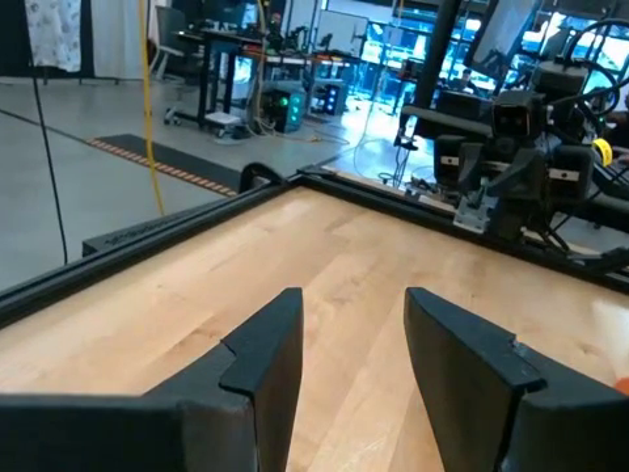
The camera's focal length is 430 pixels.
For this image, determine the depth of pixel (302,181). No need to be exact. About 78 centimeters.
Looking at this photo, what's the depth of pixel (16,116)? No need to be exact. Approximately 364 centimeters.
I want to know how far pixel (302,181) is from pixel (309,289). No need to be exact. About 35 centimeters apart.
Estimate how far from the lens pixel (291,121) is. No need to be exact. About 492 centimeters from the camera.
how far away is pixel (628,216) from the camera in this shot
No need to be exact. Its depth is about 92 centimeters.
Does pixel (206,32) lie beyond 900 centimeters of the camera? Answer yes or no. no
